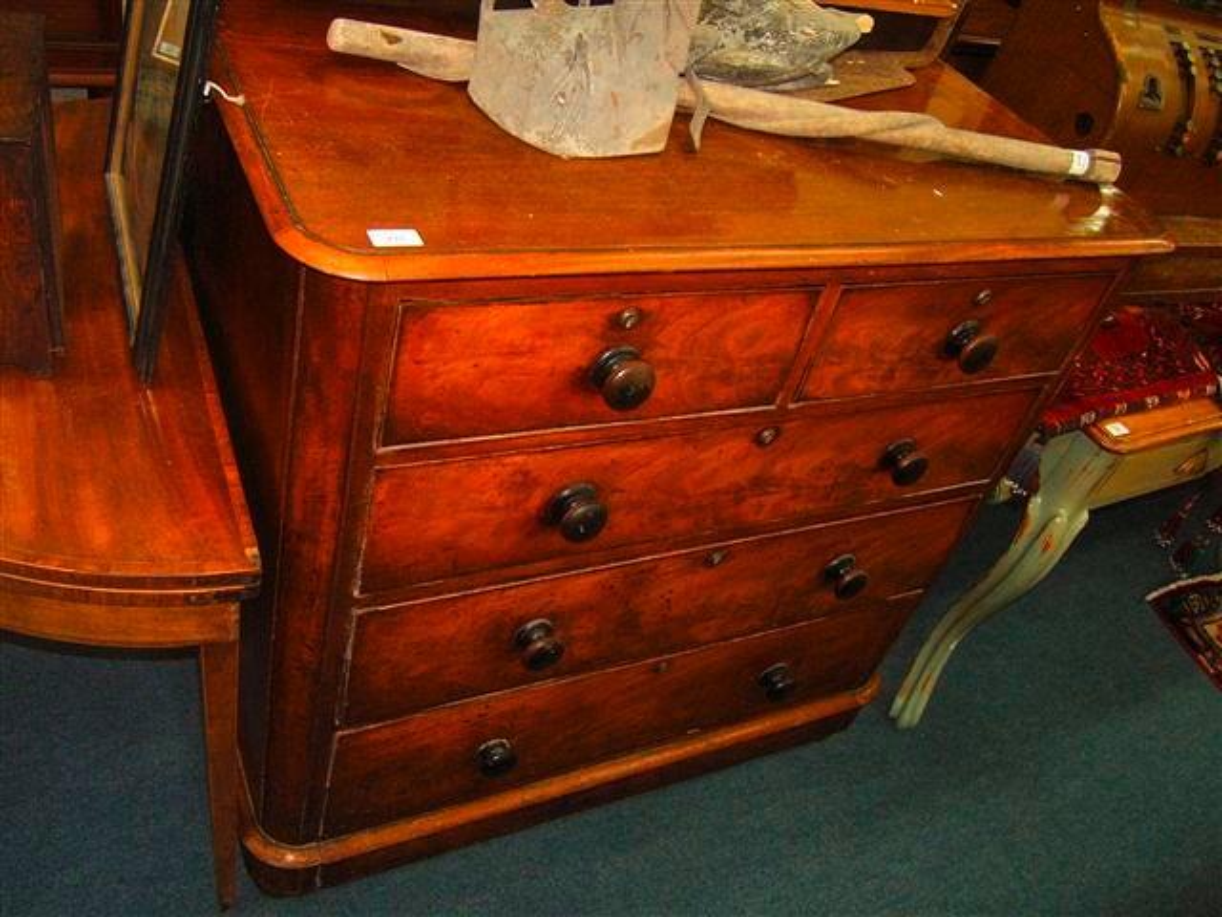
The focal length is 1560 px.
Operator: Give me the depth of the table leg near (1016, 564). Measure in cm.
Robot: Approx. 242.6 centimetres
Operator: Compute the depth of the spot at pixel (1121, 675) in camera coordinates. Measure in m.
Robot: Approx. 2.999 metres
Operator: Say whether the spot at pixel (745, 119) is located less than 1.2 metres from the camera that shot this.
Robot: No
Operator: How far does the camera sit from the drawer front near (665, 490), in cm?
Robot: Approx. 190.9 centimetres
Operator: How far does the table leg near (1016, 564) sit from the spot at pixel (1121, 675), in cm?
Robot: Approx. 71.7 centimetres
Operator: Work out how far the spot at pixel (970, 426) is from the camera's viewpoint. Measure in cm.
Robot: Approx. 212.6 centimetres
